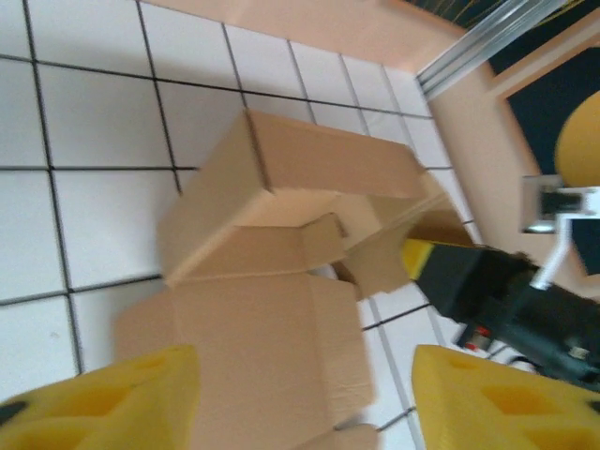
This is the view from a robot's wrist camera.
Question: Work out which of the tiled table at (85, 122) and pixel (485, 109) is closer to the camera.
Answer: the tiled table at (85, 122)

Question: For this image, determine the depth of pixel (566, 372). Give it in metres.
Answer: 0.239m

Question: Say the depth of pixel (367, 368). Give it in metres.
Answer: 0.378m

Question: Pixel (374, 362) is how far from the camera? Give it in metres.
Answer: 0.410m

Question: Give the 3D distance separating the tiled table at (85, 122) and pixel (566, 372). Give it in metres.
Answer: 0.411m

